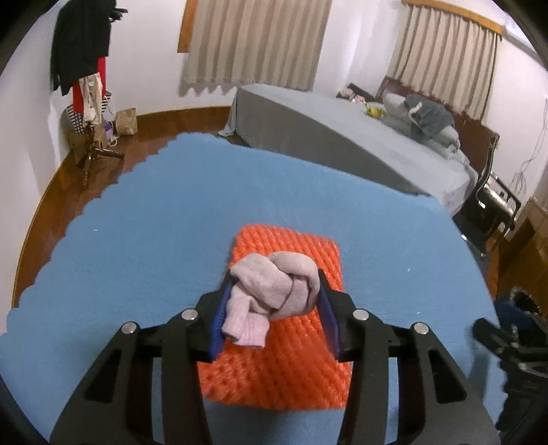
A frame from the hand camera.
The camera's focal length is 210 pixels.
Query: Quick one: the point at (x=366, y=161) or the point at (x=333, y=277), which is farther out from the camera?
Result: My answer is the point at (x=366, y=161).
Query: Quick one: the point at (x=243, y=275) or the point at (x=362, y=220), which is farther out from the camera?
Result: My answer is the point at (x=362, y=220).
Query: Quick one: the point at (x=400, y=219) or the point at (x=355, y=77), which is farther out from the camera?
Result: My answer is the point at (x=355, y=77).
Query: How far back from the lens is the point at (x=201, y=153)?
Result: That's 32 cm.
